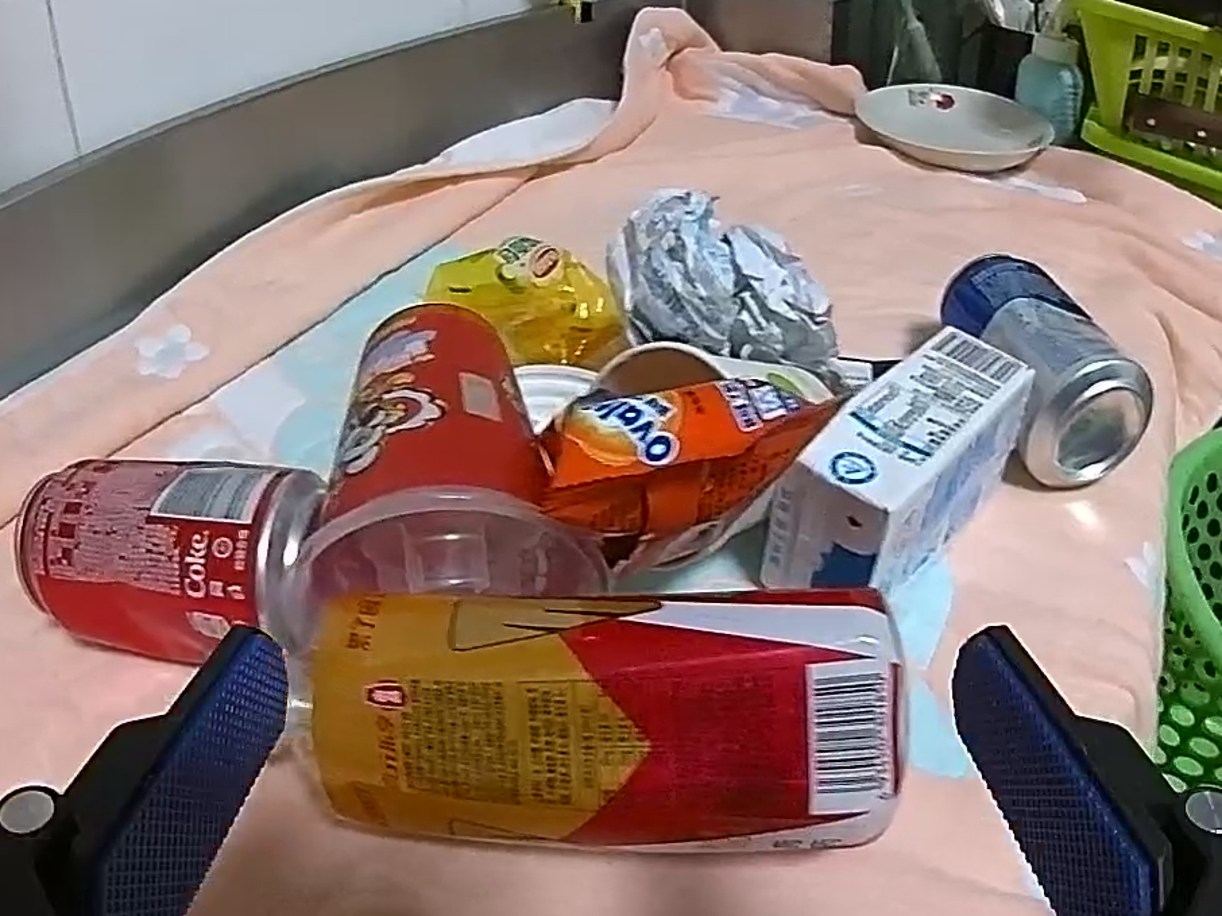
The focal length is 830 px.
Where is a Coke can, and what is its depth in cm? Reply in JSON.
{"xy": [155, 553], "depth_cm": 22.0}
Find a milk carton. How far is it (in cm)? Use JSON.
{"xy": [911, 459], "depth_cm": 24.6}
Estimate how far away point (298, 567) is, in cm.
20.8
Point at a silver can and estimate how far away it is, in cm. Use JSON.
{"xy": [1059, 364], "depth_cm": 29.9}
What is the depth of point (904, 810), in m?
0.213
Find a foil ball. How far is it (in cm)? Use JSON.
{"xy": [722, 283], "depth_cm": 31.1}
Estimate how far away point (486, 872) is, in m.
0.201
